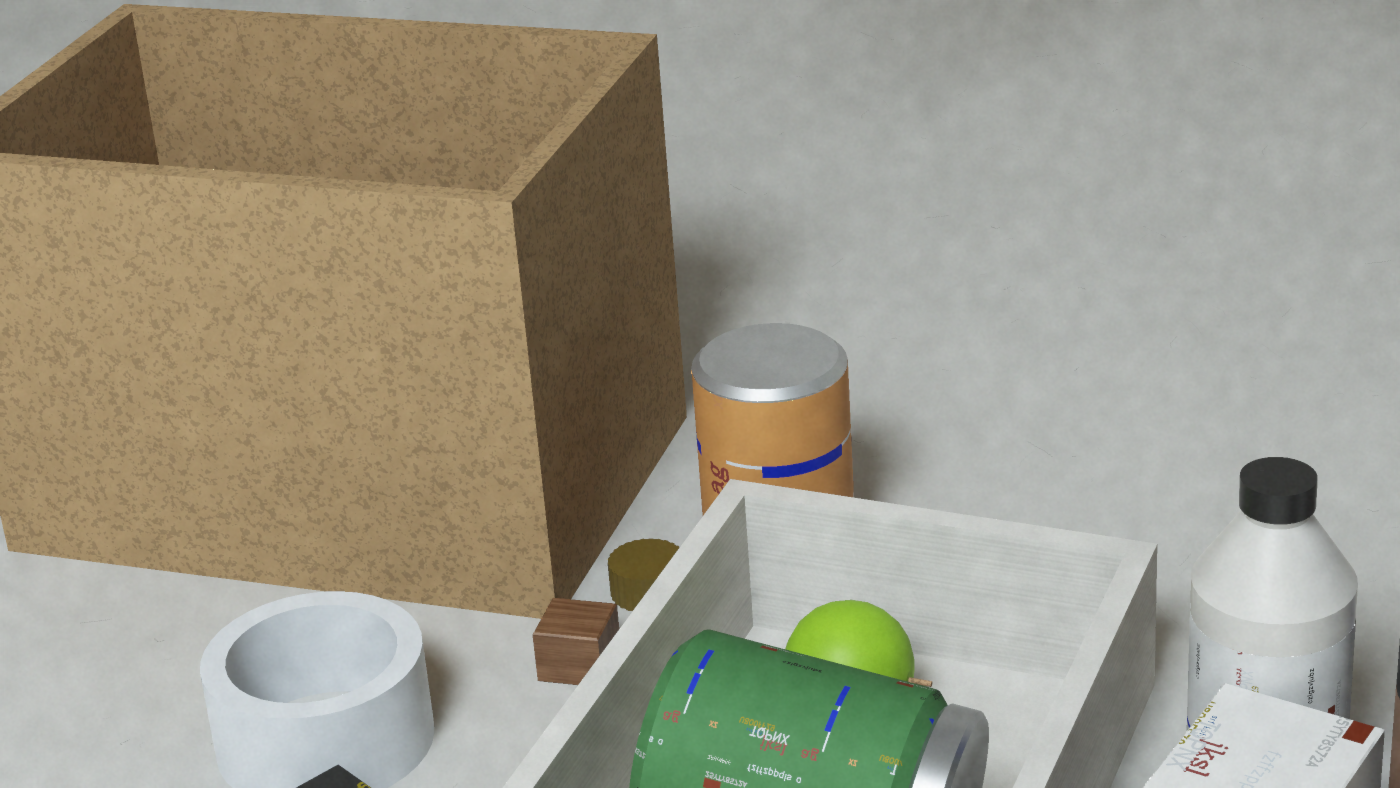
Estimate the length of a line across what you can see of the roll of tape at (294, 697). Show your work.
True size: about 9.6 cm
Opposite edges: (207, 709), (427, 679)
Size in pixels = sqrt((427 - 207)^2 + (709 - 679)^2) = 222 px
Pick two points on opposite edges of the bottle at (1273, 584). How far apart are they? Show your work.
True size: about 9.5 cm
Opposite edges: (1271, 696), (1277, 457)
Size in pixels = sqrt((1277 - 1271)^2 + (696 - 457)^2) = 239 px
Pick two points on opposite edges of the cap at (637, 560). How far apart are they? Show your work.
True size: about 3.6 cm
Opposite edges: (611, 596), (653, 539)
Size in pixels = sqrt((653 - 611)^2 + (596 - 539)^2) = 71 px
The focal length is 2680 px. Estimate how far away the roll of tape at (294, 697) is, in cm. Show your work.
Distance = focal length * true size / size in pixels = 2680 * 9.6 / 222 = 115.9 cm
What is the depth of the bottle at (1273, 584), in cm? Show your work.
Distance = focal length * true size / size in pixels = 2680 * 9.5 / 239 = 106.5 cm
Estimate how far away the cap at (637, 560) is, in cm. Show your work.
Distance = focal length * true size / size in pixels = 2680 * 3.6 / 71 = 135.9 cm
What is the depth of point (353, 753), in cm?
115.5
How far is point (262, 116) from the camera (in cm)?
142.1
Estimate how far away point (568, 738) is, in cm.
106.9
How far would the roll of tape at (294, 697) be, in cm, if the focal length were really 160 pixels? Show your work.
Distance = focal length * true size / size in pixels = 160 * 9.6 / 222 = 6.9 cm
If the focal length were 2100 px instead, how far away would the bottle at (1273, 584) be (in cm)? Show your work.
Distance = focal length * true size / size in pixels = 2100 * 9.5 / 239 = 83.5 cm
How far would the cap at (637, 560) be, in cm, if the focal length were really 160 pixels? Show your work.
Distance = focal length * true size / size in pixels = 160 * 3.6 / 71 = 8.1 cm
